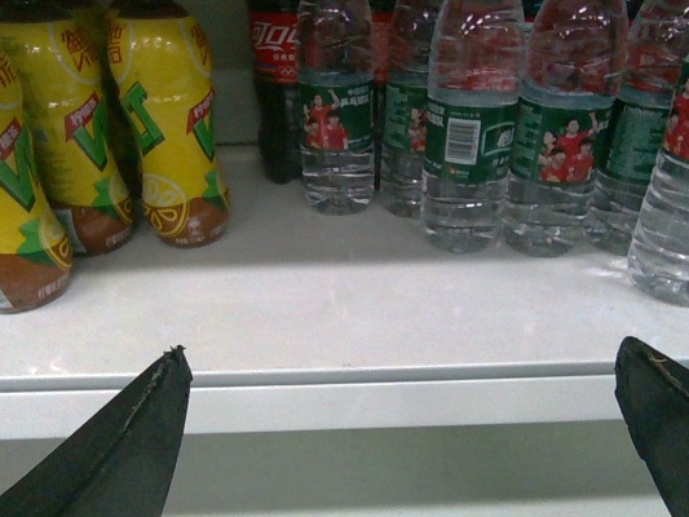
Identify whichever of point (391, 341) and point (350, 17) lies farther from the camera.

Point (350, 17).

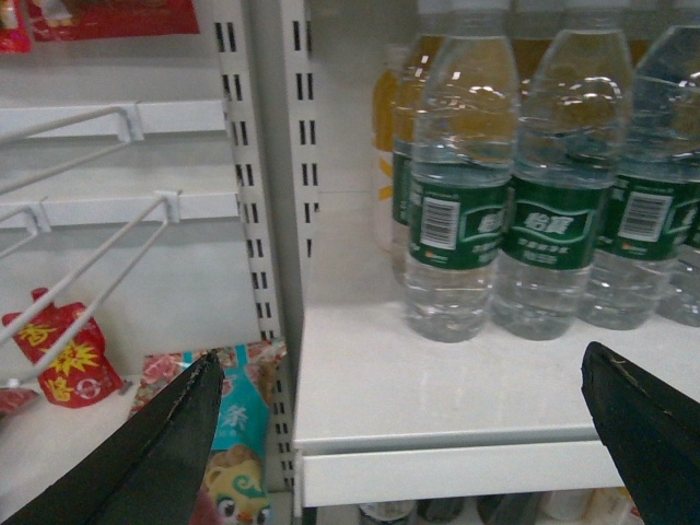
Identify whichever of point (343, 244) and point (527, 387) lies farther from the camera.

Point (343, 244).

